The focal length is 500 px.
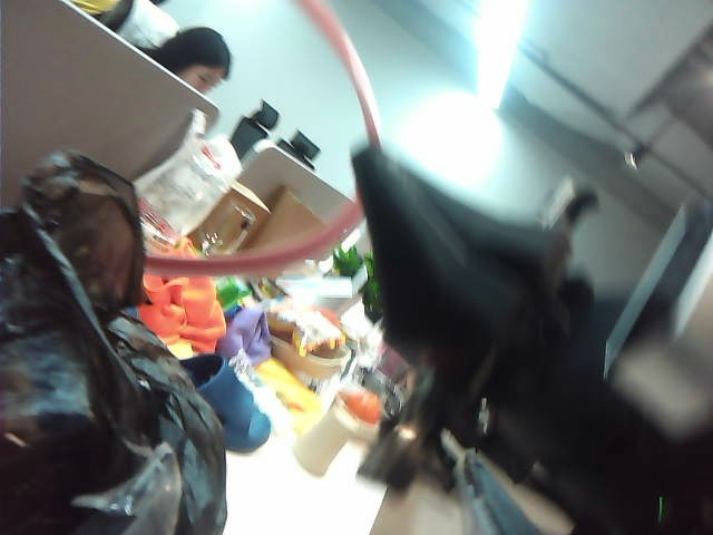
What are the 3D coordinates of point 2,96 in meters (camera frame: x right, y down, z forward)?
(-0.423, -0.201, 0.588)

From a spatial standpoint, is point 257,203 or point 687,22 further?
point 687,22

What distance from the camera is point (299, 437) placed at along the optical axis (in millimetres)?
858

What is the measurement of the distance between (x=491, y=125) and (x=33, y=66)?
16.045 ft

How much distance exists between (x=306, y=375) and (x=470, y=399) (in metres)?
0.833

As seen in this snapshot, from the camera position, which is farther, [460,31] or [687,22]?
[460,31]

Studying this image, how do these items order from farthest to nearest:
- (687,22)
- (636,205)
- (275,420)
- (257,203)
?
1. (636,205)
2. (687,22)
3. (257,203)
4. (275,420)

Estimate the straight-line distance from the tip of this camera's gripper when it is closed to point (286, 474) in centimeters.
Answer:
74.3

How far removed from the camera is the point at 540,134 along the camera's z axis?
16.316 feet

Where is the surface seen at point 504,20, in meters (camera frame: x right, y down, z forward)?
(1.015, -1.827, 3.738)

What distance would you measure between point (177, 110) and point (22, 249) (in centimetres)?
72.7

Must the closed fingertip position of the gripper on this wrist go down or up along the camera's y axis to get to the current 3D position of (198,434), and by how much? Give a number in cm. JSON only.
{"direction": "down", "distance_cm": 3.5}

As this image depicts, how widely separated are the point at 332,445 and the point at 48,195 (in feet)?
2.367

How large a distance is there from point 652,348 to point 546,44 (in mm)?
4088

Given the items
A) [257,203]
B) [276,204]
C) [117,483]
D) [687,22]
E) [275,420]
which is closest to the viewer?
[117,483]

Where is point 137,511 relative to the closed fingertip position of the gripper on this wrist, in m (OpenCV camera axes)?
(-0.027, 0.000, -0.015)

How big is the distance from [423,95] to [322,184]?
12.943ft

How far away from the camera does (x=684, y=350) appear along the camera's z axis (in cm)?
13.6

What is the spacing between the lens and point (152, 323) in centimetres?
79.5

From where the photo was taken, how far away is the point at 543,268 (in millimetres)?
182

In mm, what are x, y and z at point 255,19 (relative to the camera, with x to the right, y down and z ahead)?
(-1159, -2620, 5338)

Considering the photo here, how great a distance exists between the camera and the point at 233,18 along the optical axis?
536.1 cm

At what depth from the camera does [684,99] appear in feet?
11.806

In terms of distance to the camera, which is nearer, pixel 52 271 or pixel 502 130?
pixel 52 271

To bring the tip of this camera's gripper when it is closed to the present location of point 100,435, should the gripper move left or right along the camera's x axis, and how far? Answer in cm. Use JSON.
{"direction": "left", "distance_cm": 6.6}

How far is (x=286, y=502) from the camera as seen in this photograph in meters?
0.720

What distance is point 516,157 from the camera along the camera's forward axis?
16.388 ft
